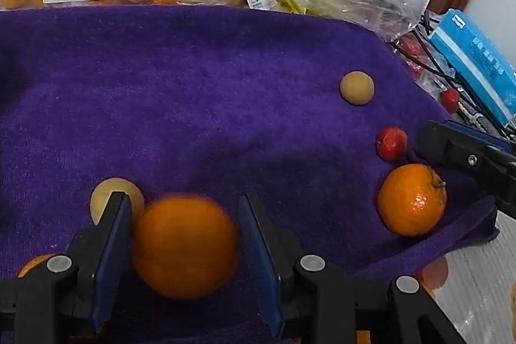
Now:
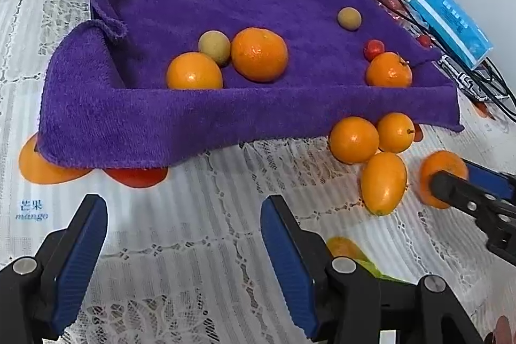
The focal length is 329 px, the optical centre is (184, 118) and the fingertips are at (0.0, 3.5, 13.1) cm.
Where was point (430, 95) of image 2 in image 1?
[464, 229]
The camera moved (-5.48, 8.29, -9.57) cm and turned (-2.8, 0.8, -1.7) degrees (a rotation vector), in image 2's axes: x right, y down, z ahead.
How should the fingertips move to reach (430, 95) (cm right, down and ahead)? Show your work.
Match in image 1: (464, 229)
Lens distortion: too large to triangulate
Depth by eye ≈ 23.2 cm
Right of the camera ≈ 21.9 cm
Down from the camera ≈ -2.0 cm
From the fingertips = (right, down, depth) - fingertips = (21.9, -2.0, 23.2) - (0.0, 3.5, 13.1) = (21.9, -5.5, 10.1) cm
Would closing now pinch that exact spot? no
